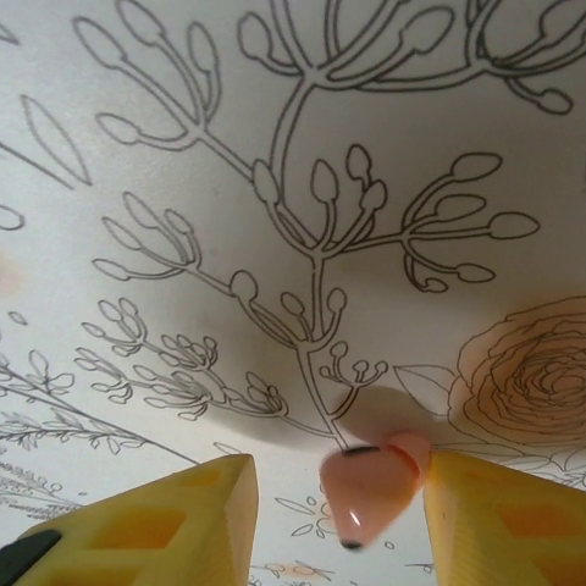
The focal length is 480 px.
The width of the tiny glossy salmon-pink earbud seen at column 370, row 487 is 1.4 centimeters.
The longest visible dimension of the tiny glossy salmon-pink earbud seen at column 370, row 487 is 1.9 centimeters.
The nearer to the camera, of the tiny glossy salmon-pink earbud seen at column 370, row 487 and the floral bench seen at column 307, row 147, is the floral bench.
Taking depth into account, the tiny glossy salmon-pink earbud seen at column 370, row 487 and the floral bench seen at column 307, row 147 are 6.0 centimeters apart.
